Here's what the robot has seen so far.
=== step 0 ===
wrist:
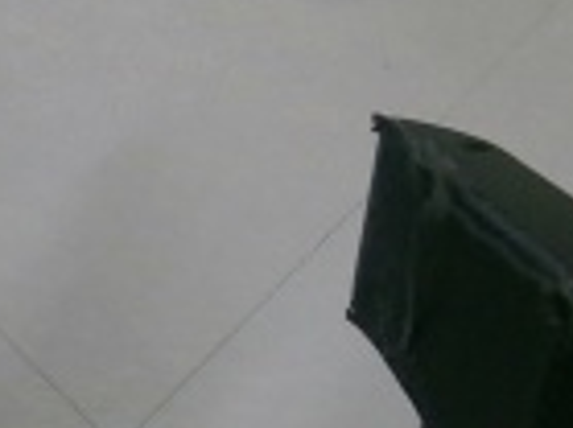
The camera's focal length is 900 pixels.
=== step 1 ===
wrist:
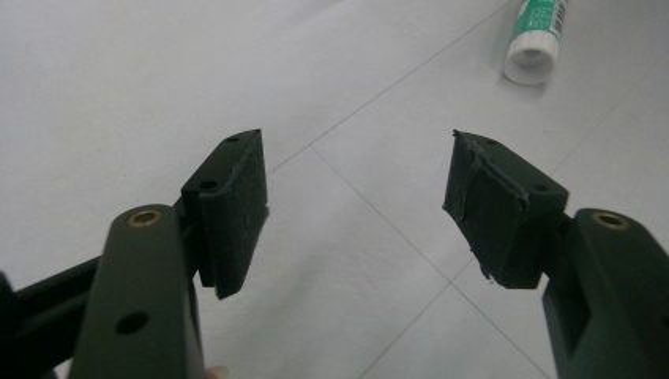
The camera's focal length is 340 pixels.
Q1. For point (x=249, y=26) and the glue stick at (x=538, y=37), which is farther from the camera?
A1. Point (x=249, y=26).

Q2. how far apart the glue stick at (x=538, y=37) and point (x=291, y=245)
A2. 16.6 cm.

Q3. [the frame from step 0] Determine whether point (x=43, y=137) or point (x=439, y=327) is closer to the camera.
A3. Point (x=439, y=327).

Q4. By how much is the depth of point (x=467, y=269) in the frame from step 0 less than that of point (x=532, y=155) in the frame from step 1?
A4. 7.7 cm.

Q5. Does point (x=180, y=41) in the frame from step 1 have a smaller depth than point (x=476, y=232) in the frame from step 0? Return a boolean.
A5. False

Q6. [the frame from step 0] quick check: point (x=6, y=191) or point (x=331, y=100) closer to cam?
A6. Point (x=6, y=191).

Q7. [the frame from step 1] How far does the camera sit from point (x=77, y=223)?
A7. 15.4 cm.

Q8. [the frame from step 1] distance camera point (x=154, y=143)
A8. 17.5 cm.

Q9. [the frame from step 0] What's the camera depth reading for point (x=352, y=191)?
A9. 18.1 cm.

